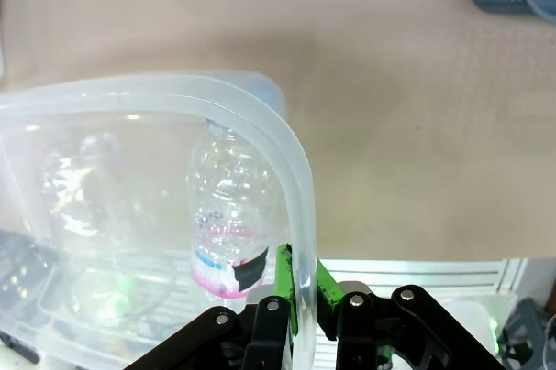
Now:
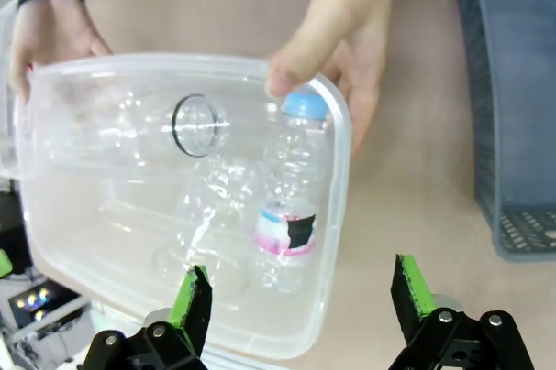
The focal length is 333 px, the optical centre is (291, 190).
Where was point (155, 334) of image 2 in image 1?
on the gripper
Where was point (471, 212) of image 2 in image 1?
[472, 16]
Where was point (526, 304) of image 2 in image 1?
[552, 132]
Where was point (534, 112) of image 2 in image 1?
out of view
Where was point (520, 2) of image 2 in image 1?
out of view
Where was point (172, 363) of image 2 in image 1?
on the gripper
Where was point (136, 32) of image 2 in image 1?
out of view
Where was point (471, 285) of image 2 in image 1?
[489, 106]
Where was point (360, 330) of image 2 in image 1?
[364, 184]
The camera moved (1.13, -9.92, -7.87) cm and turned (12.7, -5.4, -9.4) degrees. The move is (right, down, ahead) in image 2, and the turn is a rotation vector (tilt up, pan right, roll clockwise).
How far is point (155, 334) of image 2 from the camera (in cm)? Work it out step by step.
Match in image 1: it moves with the camera, so can't triangulate
Depth ≈ 9.2 cm
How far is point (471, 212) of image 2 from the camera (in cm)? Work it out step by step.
Match in image 1: (472, 16)
Lens distortion: too large to triangulate
Depth ≈ 33.2 cm
